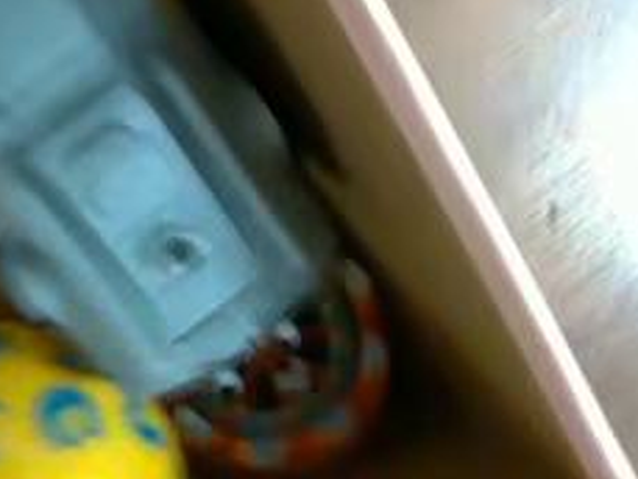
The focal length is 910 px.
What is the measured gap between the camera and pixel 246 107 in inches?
5.88

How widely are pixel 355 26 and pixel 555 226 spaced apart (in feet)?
0.421

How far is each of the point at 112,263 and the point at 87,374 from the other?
39 mm

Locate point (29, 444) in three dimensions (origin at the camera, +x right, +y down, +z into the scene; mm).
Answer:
(-51, 36, 154)

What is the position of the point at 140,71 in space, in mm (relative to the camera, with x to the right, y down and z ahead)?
(-27, -25, 134)

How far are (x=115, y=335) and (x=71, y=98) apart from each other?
0.122 ft

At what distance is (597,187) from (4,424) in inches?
6.17

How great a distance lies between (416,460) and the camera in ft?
0.579

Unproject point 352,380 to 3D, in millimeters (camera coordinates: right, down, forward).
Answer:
(6, 29, 186)

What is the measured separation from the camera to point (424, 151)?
12.6 centimetres

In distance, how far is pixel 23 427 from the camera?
15.5cm

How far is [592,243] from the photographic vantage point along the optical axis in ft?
0.794

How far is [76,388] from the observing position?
0.161 m

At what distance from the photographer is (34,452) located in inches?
6.06

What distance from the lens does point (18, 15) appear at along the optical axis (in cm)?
12.5

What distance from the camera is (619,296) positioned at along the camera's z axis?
0.248 metres

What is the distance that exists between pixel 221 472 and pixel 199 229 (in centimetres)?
7.7
